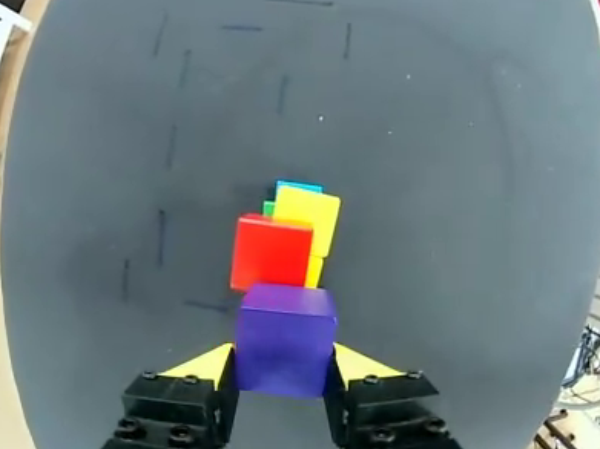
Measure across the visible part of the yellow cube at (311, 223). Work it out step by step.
Actual span: about 3.0 cm
Edges: (273, 215), (333, 228)
Span in pixels = sqrt((333 - 273)^2 + (228 - 215)^2) = 61 px
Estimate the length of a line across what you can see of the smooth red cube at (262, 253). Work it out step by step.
Actual span: about 3.0 cm
Edges: (233, 250), (309, 259)
Span in pixels = sqrt((309 - 233)^2 + (259 - 250)^2) = 77 px
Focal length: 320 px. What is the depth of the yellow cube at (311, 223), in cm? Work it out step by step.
Distance = focal length * actual span / span in pixels = 320 * 3.0 / 61 = 15.7 cm
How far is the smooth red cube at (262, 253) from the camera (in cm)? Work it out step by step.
Distance = focal length * actual span / span in pixels = 320 * 3.0 / 77 = 12.5 cm
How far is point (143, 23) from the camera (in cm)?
23.7
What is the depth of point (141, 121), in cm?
24.4
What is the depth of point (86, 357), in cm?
26.6
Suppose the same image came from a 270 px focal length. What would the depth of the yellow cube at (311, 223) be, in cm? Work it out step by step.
Distance = focal length * actual span / span in pixels = 270 * 3.0 / 61 = 13.3 cm
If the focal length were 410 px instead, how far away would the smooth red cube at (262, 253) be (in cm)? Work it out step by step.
Distance = focal length * actual span / span in pixels = 410 * 3.0 / 77 = 16.0 cm
